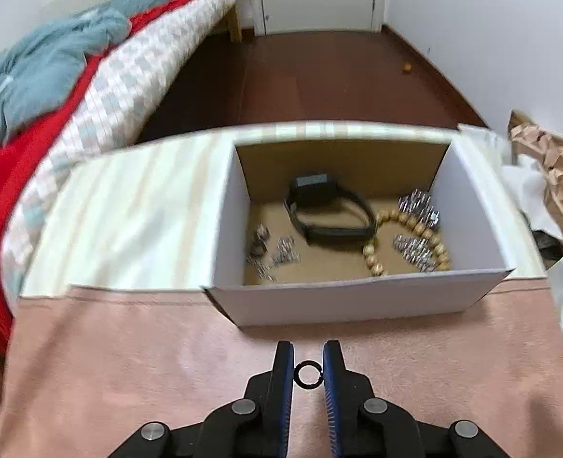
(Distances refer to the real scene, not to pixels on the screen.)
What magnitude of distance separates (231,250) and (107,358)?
14.2cm

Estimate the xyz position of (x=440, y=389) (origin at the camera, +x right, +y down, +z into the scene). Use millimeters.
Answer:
(110, 109, 162)

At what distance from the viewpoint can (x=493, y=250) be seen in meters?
0.153

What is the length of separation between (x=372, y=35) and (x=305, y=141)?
217.4 centimetres

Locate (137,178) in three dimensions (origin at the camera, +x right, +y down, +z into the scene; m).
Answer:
(-0.169, -0.063, 0.318)

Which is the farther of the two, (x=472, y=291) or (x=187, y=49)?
(x=187, y=49)

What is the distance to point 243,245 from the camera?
235mm

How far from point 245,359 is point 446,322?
152 millimetres

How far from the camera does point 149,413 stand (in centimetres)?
17.1

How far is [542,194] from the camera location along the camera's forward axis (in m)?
0.542

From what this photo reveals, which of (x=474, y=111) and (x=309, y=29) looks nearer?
(x=474, y=111)

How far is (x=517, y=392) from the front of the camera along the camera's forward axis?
0.146 metres

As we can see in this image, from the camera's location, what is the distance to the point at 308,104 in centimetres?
117.8

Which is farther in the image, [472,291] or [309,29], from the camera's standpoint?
[309,29]

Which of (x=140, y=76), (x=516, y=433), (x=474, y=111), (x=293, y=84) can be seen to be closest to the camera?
(x=516, y=433)

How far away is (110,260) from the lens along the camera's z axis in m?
0.244

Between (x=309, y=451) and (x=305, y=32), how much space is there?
234.4 centimetres

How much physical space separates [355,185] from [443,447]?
221mm

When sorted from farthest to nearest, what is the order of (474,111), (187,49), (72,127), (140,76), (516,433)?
(474,111), (187,49), (140,76), (72,127), (516,433)

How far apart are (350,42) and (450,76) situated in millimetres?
801

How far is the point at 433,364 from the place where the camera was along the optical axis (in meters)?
0.174

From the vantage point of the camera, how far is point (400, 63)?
1445 millimetres

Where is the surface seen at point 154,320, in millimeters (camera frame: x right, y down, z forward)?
(-104, 70, 215)
